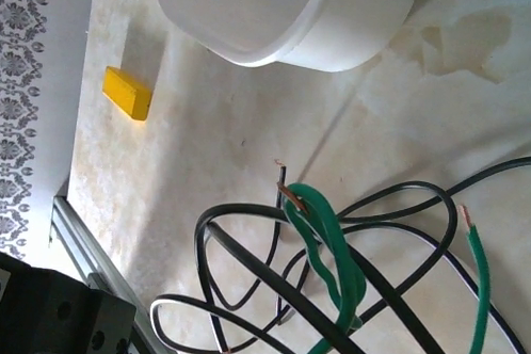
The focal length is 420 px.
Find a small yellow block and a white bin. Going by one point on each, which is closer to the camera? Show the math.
Small yellow block: at (128, 94), depth ~ 40.0 cm
White bin: at (323, 25), depth ~ 16.2 cm
Compare the depths: 16.2 < 40.0
Closer: white bin
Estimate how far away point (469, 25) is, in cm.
17.5
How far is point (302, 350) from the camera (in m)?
0.252
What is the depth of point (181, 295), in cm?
34.8
